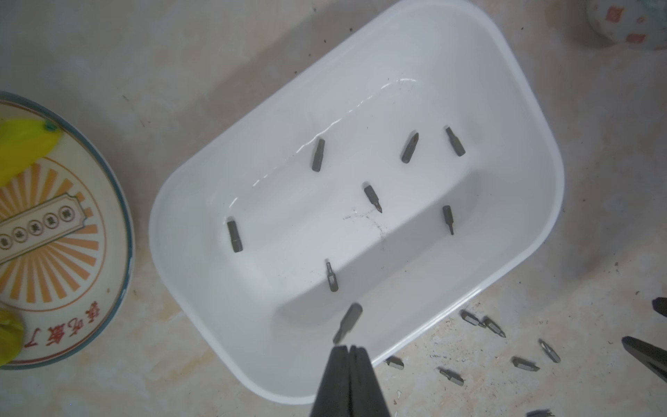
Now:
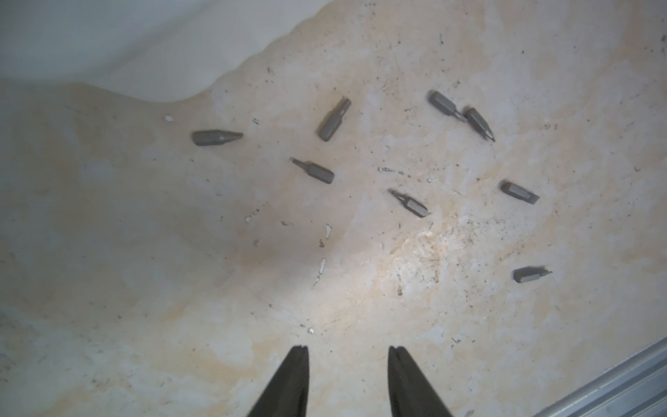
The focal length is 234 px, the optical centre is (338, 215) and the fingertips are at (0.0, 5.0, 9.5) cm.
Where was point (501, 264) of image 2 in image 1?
[517, 409]
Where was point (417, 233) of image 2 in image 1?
[457, 392]
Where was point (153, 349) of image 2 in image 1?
out of view
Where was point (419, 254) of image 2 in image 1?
[459, 405]
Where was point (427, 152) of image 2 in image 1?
[461, 344]
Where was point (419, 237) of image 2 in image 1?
[458, 394]
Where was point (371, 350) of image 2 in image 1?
out of view
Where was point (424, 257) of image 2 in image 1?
[462, 407]
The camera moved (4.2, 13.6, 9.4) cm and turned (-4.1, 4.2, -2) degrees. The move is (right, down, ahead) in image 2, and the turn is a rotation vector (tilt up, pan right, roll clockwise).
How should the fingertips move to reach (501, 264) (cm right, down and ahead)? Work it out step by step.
Match in image 1: (517, 409)
Lens distortion: small, but non-square pixels can throw off triangulation
Depth by eye ≈ 15.8 cm
Right of the camera ≈ 11.0 cm
Down from the camera ≈ 3.1 cm
Offset = (right, down, depth) - fingertips = (11.0, 3.1, 15.8) - (0.0, 5.0, 9.5) = (11.0, -1.9, 6.3) cm
Between the fingers? no
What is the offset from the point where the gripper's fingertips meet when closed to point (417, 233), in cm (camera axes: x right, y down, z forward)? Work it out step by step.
Match in image 1: (457, 392)
Lens distortion: small, but non-square pixels can throw off triangulation
Depth by eye ≈ 14.8 cm
Right of the camera = (x - centre x) · depth / focal length = (417 - 338) · 14.8 / 234 = 5.0 cm
Down from the camera = (y - centre y) · depth / focal length = (233 - 215) · 14.8 / 234 = 1.1 cm
Offset = (right, down, depth) - fingertips = (5.0, 1.1, 14.8) - (0.0, 5.0, 9.5) = (5.0, -3.9, 5.3) cm
Between the fingers? no
